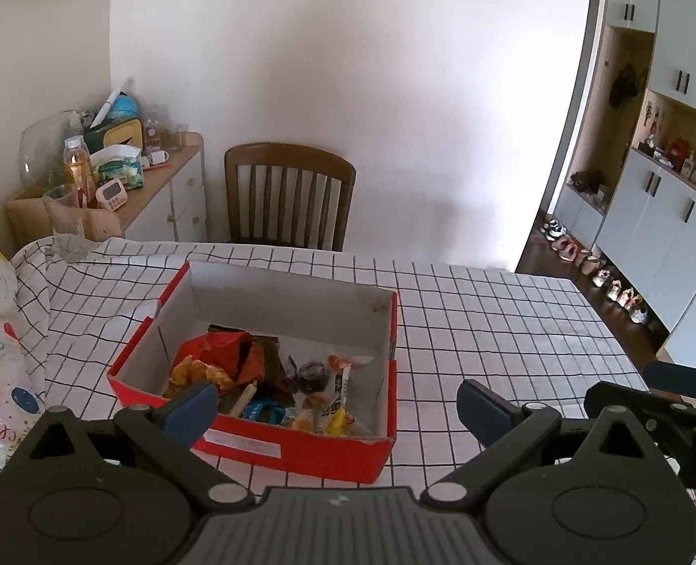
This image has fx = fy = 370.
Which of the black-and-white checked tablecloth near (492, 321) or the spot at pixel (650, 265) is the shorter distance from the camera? the black-and-white checked tablecloth near (492, 321)
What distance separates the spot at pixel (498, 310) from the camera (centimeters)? 61.5 centimeters
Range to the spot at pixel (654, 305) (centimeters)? 170.7 centimeters
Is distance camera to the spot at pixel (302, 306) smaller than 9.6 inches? no
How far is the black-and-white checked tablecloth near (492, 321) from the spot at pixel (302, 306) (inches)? 12.7 inches
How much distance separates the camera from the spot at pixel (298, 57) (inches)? 38.7 inches
